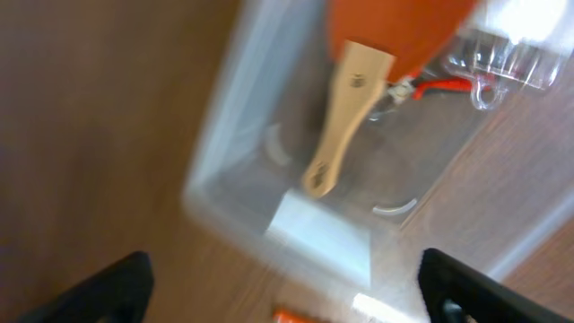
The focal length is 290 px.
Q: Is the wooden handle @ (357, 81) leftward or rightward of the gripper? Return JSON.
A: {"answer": "right"}
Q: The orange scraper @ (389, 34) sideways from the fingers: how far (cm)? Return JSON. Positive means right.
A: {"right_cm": 7}
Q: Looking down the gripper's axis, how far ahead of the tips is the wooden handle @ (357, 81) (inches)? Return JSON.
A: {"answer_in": 6}
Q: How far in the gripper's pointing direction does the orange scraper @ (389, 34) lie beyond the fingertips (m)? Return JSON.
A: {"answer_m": 0.15}
